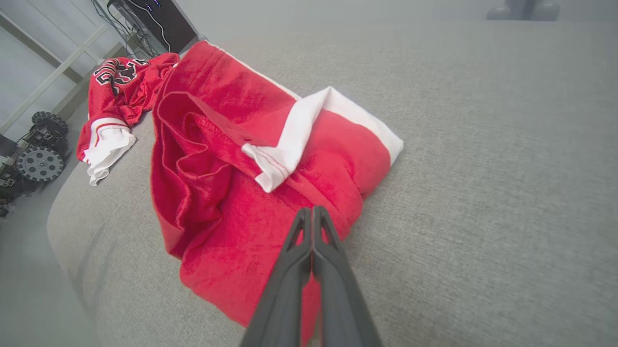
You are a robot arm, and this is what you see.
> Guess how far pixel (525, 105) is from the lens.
15.8 cm
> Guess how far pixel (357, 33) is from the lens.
29.1 cm
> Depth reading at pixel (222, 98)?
16.7 cm
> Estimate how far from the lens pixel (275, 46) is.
34.8 cm
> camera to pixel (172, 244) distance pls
13.4 cm
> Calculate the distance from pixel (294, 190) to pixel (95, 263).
29.4 cm
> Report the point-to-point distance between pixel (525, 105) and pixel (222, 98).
21.1 cm
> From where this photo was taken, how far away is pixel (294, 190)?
13.9 cm
